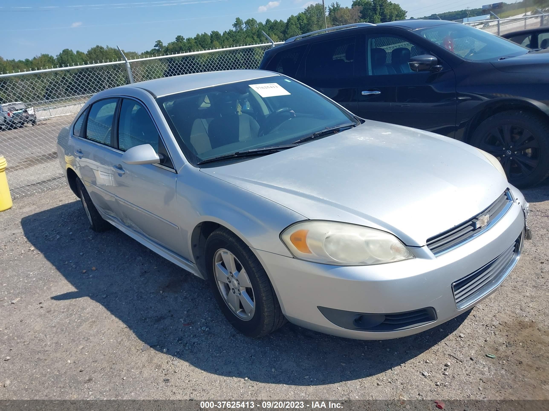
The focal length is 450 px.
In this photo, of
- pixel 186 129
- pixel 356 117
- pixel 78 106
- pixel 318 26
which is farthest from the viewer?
pixel 318 26

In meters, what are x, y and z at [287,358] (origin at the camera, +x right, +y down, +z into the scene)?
(0.08, 0.95, 2.77)

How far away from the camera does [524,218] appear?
2908 mm

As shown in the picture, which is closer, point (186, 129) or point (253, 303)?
point (253, 303)

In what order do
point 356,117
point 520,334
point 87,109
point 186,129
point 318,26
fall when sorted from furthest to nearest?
1. point 318,26
2. point 87,109
3. point 356,117
4. point 186,129
5. point 520,334

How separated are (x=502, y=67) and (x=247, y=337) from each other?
3.90m

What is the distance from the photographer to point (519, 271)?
3363 mm

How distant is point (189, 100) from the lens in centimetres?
362

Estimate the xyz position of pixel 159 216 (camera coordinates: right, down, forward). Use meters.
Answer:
(-0.90, 0.08, 3.47)

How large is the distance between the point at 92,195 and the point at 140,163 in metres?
1.83

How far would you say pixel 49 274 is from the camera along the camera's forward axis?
4.41 m

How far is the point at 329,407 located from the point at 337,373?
0.27 meters

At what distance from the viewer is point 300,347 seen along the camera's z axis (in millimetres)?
2859

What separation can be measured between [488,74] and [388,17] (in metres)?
69.0

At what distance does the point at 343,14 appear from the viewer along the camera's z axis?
7294 centimetres

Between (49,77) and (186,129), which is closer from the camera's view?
(186,129)

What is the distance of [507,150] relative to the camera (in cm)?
473

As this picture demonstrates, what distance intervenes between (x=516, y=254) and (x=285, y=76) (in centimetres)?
264

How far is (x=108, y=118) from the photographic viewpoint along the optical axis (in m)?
4.30

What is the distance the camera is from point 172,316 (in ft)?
11.2

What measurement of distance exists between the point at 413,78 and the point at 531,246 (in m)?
2.45

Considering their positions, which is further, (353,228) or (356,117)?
(356,117)

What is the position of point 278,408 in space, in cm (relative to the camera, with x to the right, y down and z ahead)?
(2, 109, 238)
